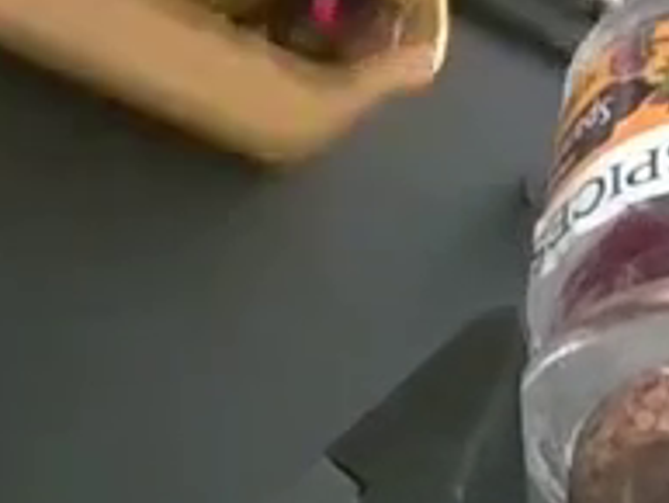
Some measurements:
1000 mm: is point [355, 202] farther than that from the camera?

no

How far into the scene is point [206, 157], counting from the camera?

455 mm

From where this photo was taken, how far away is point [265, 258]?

444 mm

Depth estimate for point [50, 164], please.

412 mm

